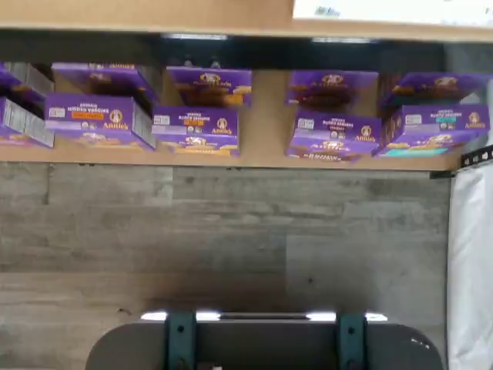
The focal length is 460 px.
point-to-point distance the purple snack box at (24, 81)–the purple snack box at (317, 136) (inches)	20.6
